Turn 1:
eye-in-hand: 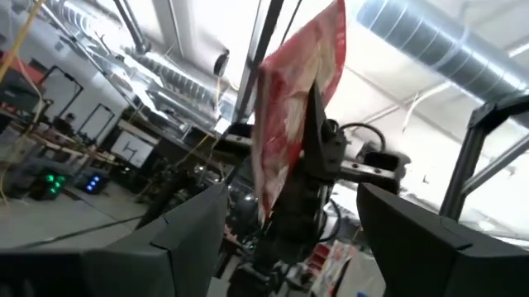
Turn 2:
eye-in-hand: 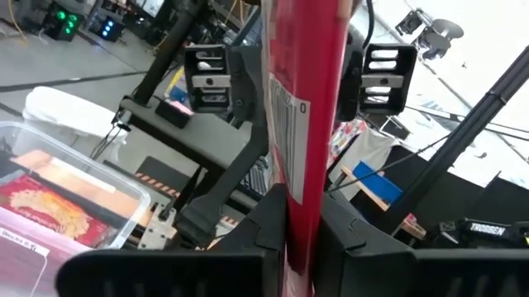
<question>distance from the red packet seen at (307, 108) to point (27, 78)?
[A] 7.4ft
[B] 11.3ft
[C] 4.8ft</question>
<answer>B</answer>
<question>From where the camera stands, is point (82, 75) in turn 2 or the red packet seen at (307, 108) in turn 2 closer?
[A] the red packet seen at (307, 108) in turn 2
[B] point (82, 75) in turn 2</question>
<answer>A</answer>
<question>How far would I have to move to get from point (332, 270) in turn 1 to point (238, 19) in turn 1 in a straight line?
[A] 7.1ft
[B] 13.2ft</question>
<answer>B</answer>
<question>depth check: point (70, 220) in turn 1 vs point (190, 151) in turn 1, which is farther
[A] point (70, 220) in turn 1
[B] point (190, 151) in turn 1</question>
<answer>B</answer>
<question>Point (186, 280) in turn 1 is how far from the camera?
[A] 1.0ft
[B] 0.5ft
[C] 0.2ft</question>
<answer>C</answer>
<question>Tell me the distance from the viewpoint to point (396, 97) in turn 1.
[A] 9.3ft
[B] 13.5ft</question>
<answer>A</answer>
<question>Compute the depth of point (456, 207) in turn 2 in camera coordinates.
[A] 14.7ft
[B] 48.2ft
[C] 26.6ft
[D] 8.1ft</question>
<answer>D</answer>
